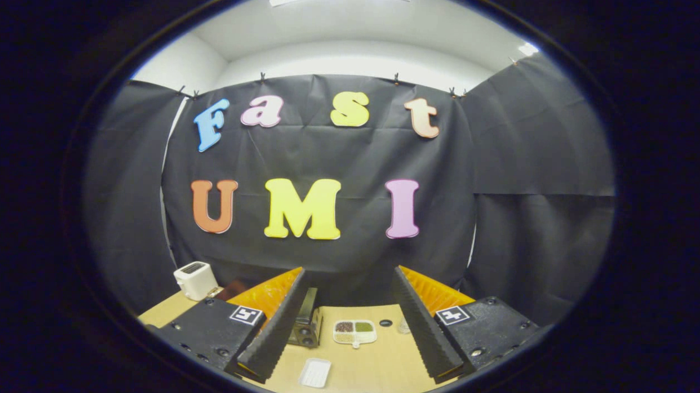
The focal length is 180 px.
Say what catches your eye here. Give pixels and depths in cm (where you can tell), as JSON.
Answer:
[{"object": "table", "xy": [375, 358]}, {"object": "dish", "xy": [355, 332], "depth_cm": 46.2}, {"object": "white tray", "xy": [315, 372]}, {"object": "white toaster", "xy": [195, 280]}, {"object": "oven", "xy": [306, 325], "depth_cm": 33.5}]

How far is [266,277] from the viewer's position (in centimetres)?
70.9

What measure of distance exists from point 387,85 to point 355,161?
1.896 feet

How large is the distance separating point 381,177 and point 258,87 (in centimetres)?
93.9

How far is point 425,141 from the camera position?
80.5cm

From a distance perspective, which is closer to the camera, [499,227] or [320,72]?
[499,227]

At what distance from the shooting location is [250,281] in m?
0.663

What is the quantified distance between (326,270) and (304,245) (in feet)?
0.539

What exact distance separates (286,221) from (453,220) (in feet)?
2.649

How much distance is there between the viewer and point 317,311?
47.8 cm

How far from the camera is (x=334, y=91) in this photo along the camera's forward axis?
0.791 m

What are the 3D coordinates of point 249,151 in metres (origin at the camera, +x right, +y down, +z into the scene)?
(-0.493, -0.257, 0.752)

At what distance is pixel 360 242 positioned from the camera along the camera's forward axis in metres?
0.769

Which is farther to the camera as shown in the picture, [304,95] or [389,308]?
[304,95]

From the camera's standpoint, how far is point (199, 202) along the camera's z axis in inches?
27.31

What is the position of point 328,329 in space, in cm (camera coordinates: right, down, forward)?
(-8.3, 57.8, 48.4)

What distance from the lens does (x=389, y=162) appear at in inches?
31.37
